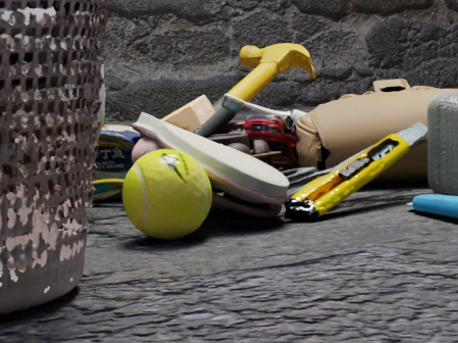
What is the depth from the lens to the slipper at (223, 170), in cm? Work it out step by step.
Opposite edges: (132, 125), (288, 190)
Real size across the line of sight ≈ 14.8 cm
Size in pixels = √((288 − 132)² + (190 − 125)²) = 169 px
Focal length ≈ 940 px
Depth = focal length × real size / size in pixels = 940 × 14.8 / 169 = 82.3 cm
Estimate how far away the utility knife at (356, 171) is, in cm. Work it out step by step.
Opposite edges: (287, 218), (422, 123)
Real size across the line of sight ≈ 13.8 cm
Size in pixels = √((422 − 287)² + (218 − 123)²) = 165 px
Depth = focal length × real size / size in pixels = 940 × 13.8 / 165 = 78.6 cm
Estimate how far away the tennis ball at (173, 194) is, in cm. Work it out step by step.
Opposite edges: (167, 148), (167, 239)
Real size across the line of sight ≈ 6.6 cm
Size in pixels = 239 − 148 = 91 px
Depth = focal length × real size / size in pixels = 940 × 6.6 / 91 = 68.2 cm
